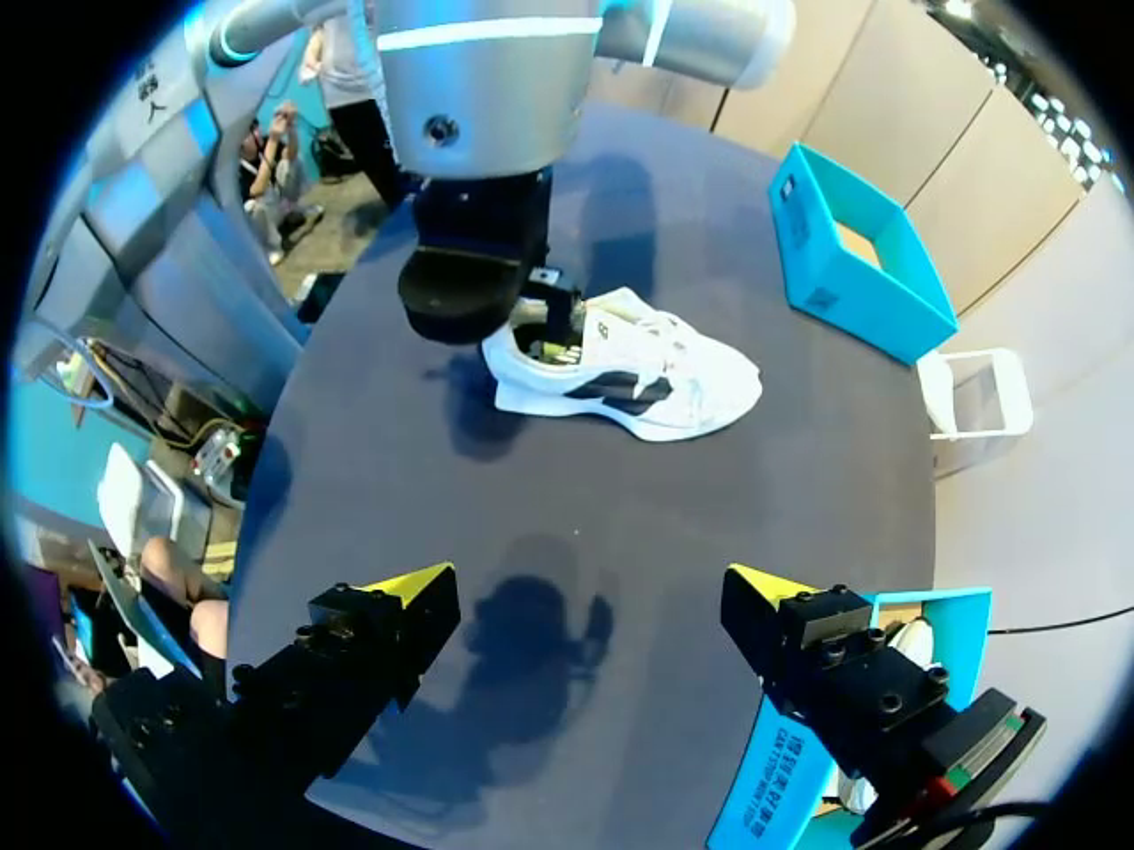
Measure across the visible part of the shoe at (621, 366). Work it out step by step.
Real size ≈ 12.8 cm
Edges: (610, 421), (637, 294)
Apparent size = sqrt((637 - 610)^2 + (421 - 294)^2) = 130 px
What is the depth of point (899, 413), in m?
0.459
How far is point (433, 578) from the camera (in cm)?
9.6
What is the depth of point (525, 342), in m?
0.330
